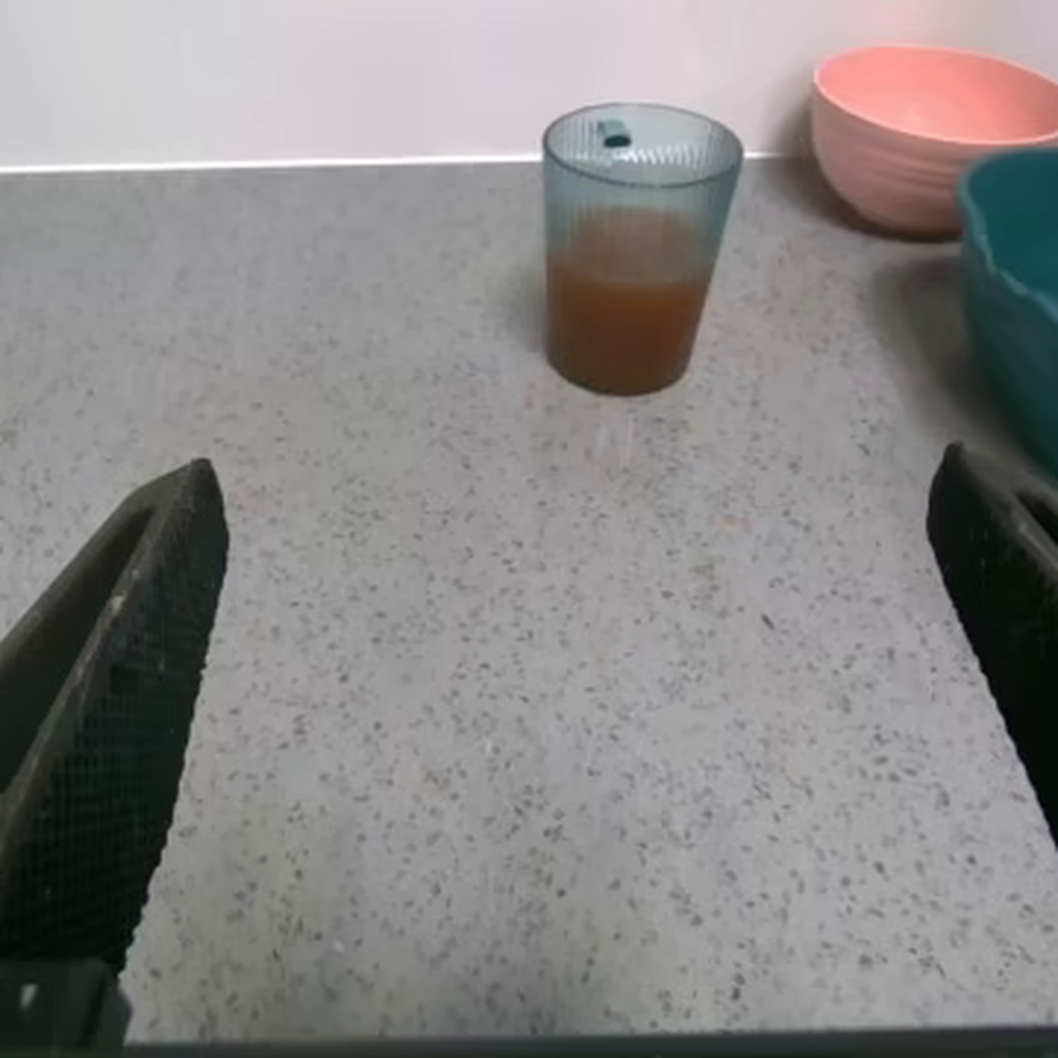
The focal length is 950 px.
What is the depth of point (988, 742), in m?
0.317
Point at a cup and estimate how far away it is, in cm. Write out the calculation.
Location: (636, 242)
Opposite edges: (642, 104), (642, 395)
Size in the image = 395 - 104 = 291 px
Actual size ≈ 13.0 cm
Depth = focal length * actual size / size in the image = 950 * 13.0 / 291 = 42.4 cm
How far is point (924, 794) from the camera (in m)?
0.303
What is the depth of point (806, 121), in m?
0.636
